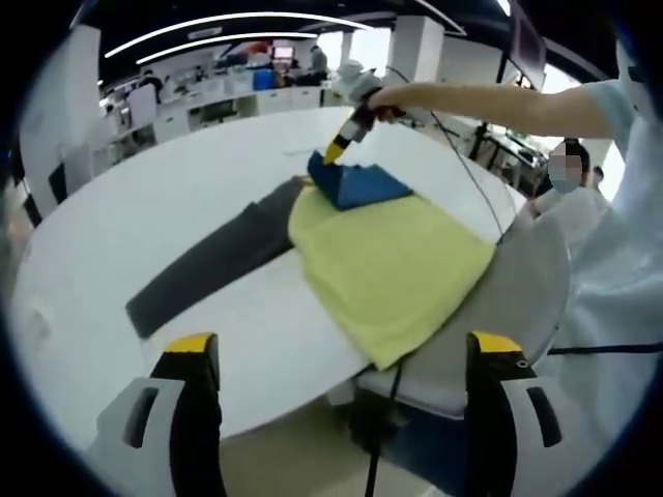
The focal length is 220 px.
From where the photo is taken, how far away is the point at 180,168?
547 mm

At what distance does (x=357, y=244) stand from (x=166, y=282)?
0.338 metres

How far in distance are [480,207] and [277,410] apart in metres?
0.647

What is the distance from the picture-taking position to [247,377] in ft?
0.678

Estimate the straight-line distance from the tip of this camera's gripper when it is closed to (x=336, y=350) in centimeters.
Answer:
14.8

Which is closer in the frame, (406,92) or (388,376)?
(388,376)

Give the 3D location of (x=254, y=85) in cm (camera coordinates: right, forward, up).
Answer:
(-97.1, 187.5, 177.6)

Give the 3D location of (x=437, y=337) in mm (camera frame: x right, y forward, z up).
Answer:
(136, 266, -132)

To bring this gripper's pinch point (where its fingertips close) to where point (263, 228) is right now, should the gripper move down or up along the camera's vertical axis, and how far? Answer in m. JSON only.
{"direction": "up", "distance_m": 0.077}

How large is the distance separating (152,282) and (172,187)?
0.327 metres

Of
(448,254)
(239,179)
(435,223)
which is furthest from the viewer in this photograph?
(239,179)

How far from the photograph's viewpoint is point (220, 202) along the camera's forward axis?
0.430 m

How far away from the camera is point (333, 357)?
0.789 ft

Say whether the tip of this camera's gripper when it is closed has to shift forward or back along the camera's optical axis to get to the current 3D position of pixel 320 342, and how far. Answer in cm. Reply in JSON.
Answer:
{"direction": "forward", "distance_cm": 12.9}

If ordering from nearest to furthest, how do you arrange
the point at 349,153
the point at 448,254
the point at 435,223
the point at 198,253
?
the point at 198,253 → the point at 448,254 → the point at 435,223 → the point at 349,153

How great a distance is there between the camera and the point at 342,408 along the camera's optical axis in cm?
19.6

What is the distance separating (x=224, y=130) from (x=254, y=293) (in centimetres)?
87.3

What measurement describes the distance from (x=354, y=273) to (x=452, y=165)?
25.82 inches

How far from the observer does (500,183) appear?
0.696 m

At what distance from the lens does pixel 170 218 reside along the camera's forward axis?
1.244 feet

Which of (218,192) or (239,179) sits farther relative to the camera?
(239,179)

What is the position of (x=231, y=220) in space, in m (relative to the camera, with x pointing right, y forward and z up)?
(-0.212, 0.391, 0.044)

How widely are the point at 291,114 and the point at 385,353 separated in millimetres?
1165

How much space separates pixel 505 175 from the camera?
1.845m

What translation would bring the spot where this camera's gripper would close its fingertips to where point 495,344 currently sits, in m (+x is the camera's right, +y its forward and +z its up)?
(0.076, -0.047, 0.002)

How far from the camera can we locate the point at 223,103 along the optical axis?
2.443 metres

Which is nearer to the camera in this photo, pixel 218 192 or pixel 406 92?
pixel 406 92
